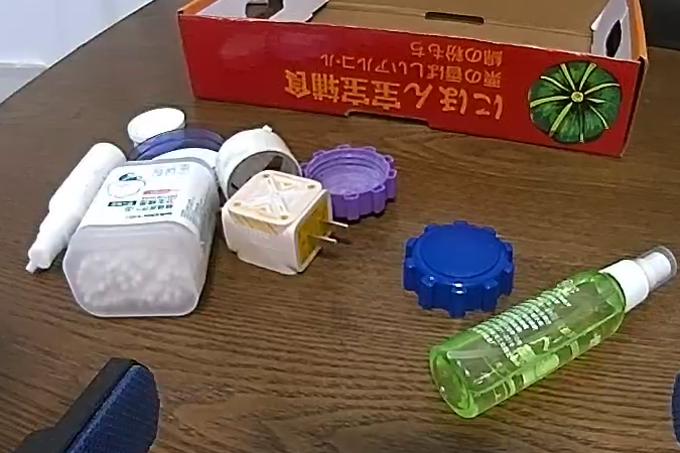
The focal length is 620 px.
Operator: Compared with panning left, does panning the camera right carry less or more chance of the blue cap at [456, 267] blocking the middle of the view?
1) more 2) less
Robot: 1) more
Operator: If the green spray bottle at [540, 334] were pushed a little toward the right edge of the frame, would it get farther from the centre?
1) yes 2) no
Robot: 1) yes
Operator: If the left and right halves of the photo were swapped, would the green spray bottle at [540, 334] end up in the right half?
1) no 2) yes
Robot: 1) no
